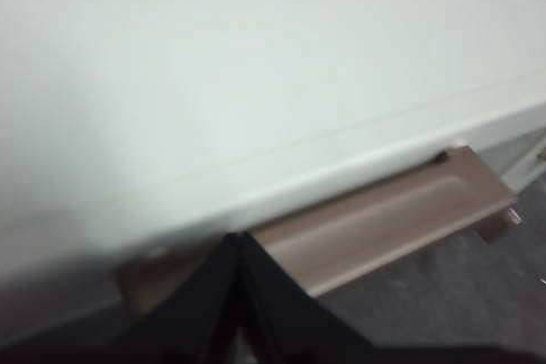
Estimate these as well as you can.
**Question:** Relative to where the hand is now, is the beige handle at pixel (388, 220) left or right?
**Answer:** Right.

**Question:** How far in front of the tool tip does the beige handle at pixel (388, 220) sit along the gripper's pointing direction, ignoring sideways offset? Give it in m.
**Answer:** 0.039 m.

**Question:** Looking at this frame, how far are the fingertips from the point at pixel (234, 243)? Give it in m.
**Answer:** 0.007 m.

